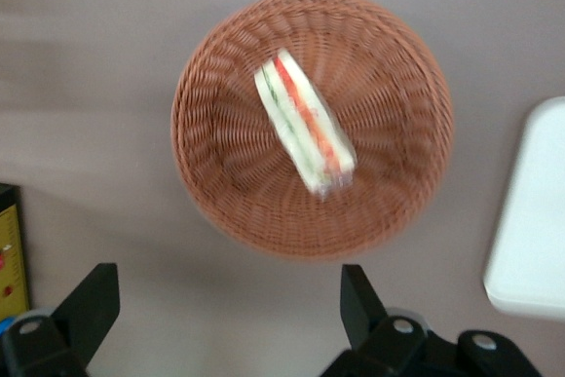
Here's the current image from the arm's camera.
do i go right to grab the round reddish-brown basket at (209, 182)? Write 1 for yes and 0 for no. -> 0
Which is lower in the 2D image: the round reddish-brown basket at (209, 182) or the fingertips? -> In the 2D image, the fingertips appear lower than the round reddish-brown basket at (209, 182).
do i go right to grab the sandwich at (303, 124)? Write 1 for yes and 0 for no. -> 1
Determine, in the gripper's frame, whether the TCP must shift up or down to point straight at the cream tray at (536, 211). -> Shift down.
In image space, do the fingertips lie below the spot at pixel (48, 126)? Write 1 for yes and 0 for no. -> 1.
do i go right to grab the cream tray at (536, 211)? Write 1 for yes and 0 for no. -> 1
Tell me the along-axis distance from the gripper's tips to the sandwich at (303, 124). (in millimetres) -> That'd be 199 mm.
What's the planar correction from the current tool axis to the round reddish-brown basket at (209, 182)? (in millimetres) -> You'd move 46 mm left and 35 mm down.
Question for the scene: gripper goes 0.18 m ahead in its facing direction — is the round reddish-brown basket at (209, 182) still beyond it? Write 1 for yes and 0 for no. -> 1
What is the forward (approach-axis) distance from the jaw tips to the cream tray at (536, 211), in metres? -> 0.273 m or so.
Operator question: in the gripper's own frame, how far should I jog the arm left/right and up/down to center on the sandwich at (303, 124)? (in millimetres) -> The gripper should go 53 mm right and 42 mm up.
